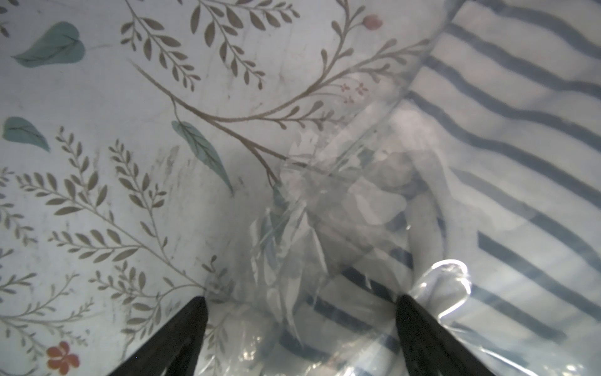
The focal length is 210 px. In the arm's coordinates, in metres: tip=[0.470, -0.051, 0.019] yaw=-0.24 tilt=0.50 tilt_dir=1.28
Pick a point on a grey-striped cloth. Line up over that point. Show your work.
Grey-striped cloth: at (504, 113)
Going straight down, the gripper lands at: (300, 302)
Error right in the image ≈ 0.089 m
Error up in the image ≈ 0.081 m
Image right, in the arm's axes = (cos(yaw), sin(yaw)) = (cos(-0.24), sin(-0.24)) = (0.971, -0.238)
Image up, in the arm's axes = (-sin(yaw), cos(yaw)) = (0.238, 0.971)
Move = error right · image right + error up · image up = 0.089 · (0.971, -0.238) + 0.081 · (0.238, 0.971) = (0.106, 0.057) m
Target = tip + move = (0.470, -0.051) + (0.106, 0.057) = (0.576, 0.006) m
Distance to move = √(0.106² + 0.057²) = 0.120 m
Lined up before moving (within 0.02 m)? 0.120 ≥ 0.02, so no
